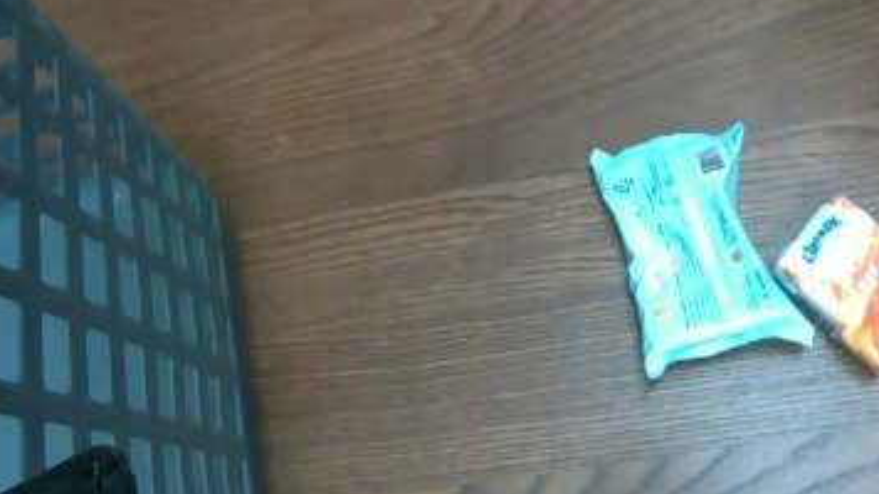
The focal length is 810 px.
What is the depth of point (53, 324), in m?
0.259
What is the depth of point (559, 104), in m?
0.473
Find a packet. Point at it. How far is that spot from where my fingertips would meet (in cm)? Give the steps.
Where the fingertips would meet: pixel (540, 493), depth ≈ 9.5 cm
Packet: pixel (712, 302), depth ≈ 39.2 cm
Forward = object depth − fingertip depth = 39.2 − 9.5 = 29.7 cm
Right of the fingertips ≈ 8.1 cm
Down from the fingertips ≈ 1.2 cm
Distance = √(forward² + right² + down²) = √(29.7² + 8.1² + 1.2²) = 30.8 cm
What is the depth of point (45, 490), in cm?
7.7
